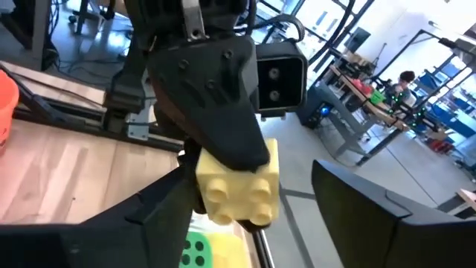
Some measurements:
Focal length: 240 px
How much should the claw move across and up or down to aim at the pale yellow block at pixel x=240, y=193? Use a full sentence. To center the pale yellow block at pixel x=240, y=193 on the tool axis, the gripper moves 0.3in left and 0.0in down.
